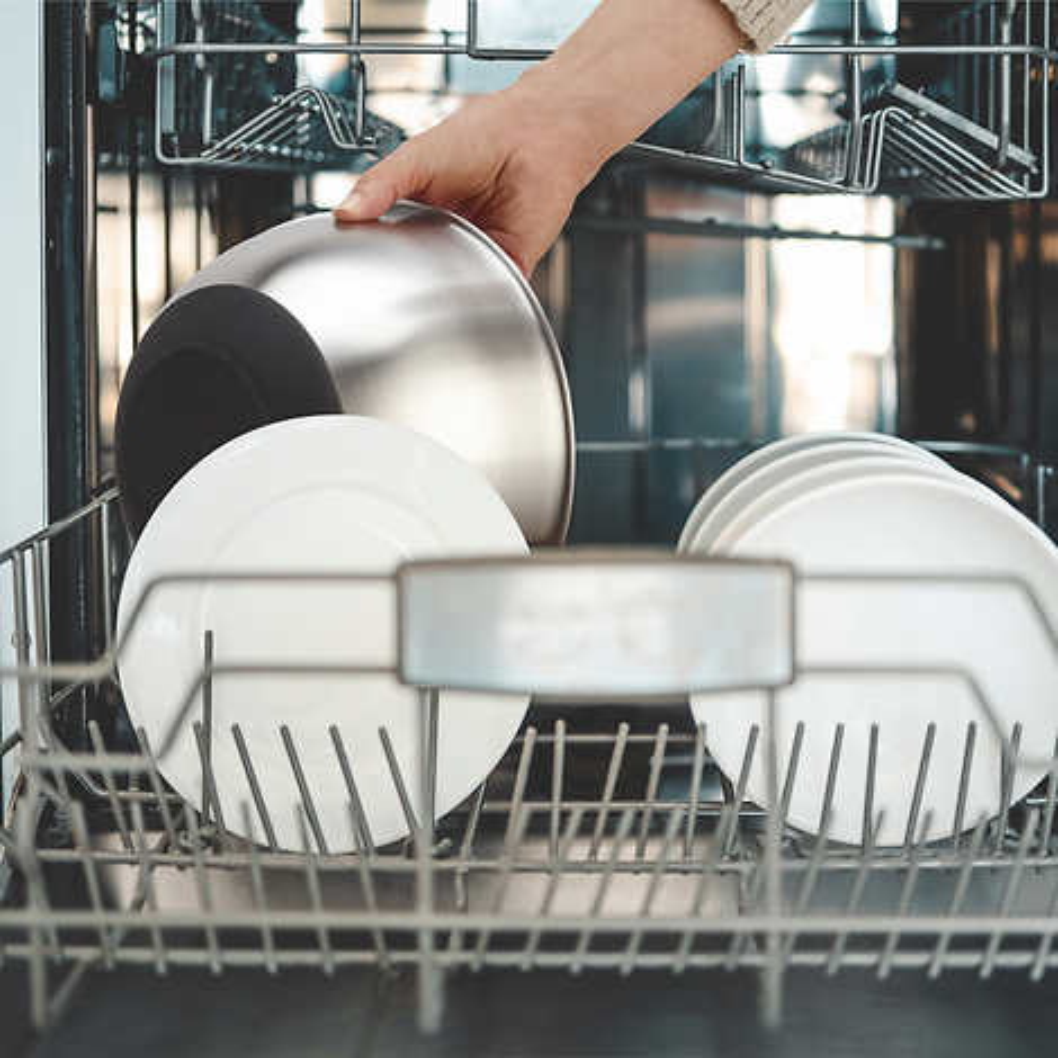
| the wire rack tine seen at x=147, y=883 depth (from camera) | 94.0 centimetres. |
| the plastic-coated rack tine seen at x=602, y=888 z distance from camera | 89.9 centimetres. |
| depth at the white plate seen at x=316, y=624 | 100.1 centimetres. |
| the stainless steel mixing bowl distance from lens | 108.9 centimetres. |
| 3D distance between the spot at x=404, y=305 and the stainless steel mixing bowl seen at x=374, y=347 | 2.6 centimetres. |
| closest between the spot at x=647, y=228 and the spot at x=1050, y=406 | The spot at x=1050, y=406. |
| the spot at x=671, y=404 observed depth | 160.7 centimetres. |
